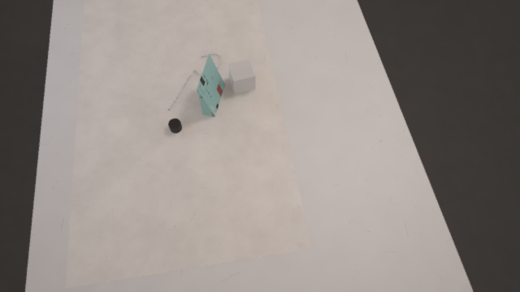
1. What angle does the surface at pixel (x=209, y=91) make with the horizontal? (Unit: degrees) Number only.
75
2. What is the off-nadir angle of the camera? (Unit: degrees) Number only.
27
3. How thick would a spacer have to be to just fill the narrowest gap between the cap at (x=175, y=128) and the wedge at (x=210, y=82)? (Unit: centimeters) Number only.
4.7
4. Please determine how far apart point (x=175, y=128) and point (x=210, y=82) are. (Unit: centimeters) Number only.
11.1
